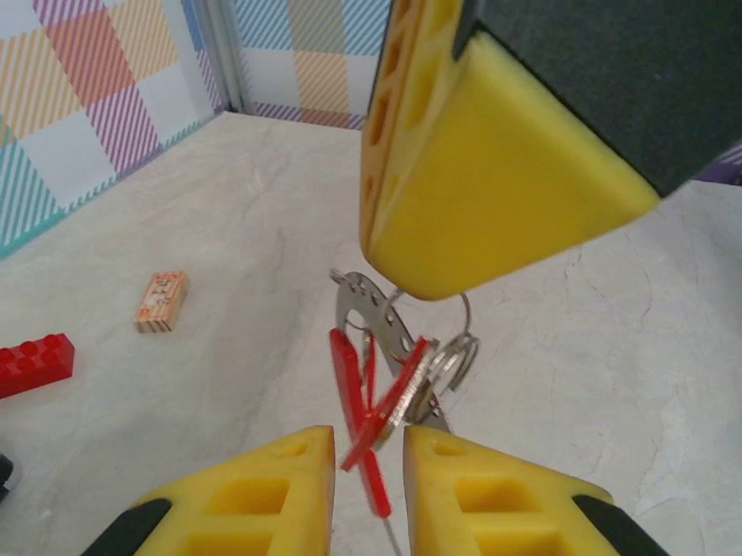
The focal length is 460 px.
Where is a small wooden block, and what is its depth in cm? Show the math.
Location: (166, 292)
Endpoints: (144, 295), (180, 308)
Size in pixels = √((180 − 144)² + (308 − 295)²) = 38 px
Physical size ≈ 3.2 cm
Distance from the camera = focal length × physical size ÷ size in pixels = 460 × 3.2 ÷ 38 = 38.7 cm
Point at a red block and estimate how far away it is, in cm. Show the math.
Location: (37, 364)
Endpoints: (28, 341), (40, 384)
Size in pixels = √((40 − 28)² + (384 − 341)²) = 45 px
Physical size ≈ 3.5 cm
Distance from the camera = focal length × physical size ÷ size in pixels = 460 × 3.5 ÷ 45 = 35.8 cm
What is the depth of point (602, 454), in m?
0.281
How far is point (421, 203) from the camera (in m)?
0.066
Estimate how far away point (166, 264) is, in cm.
43.9
